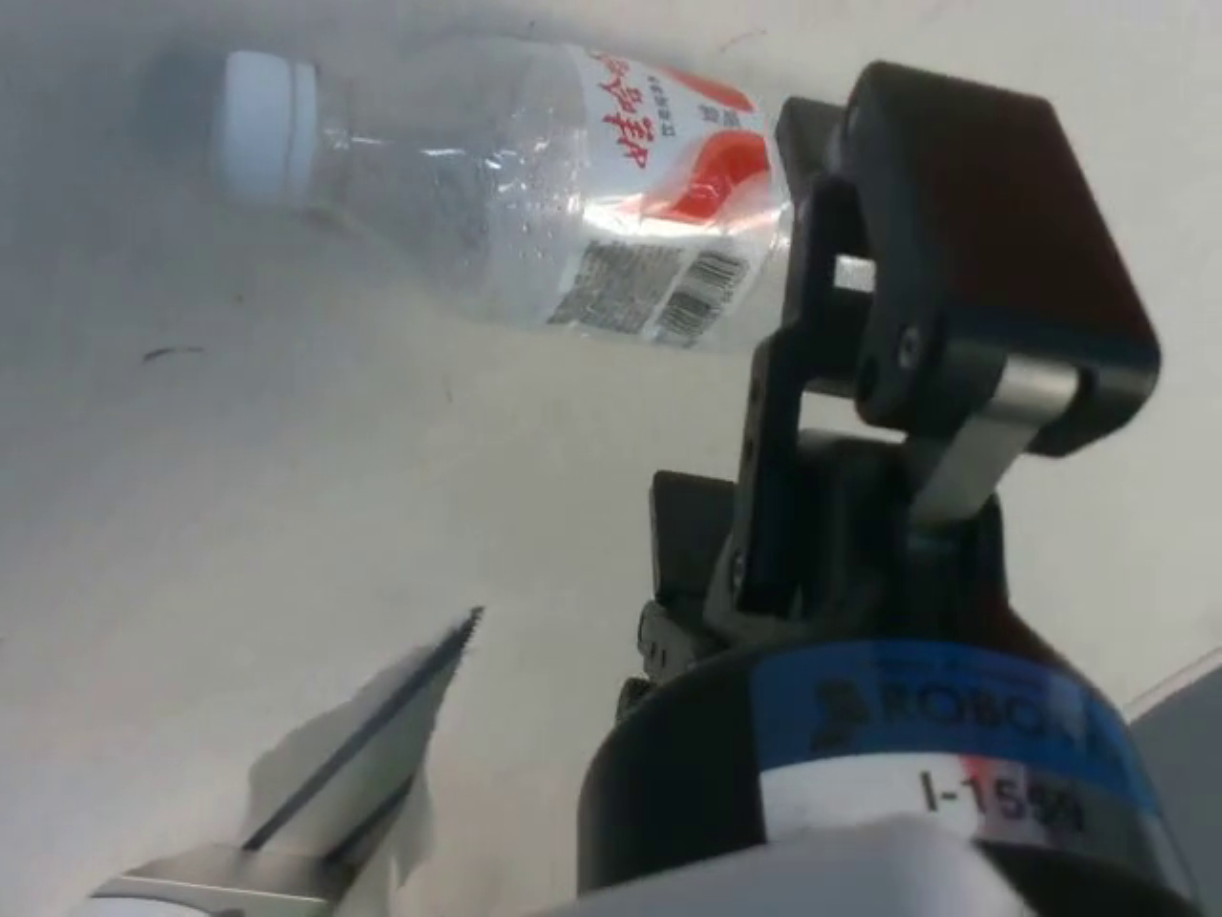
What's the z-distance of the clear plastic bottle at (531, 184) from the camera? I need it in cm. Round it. 25
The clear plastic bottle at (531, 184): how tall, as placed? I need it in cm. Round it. 6
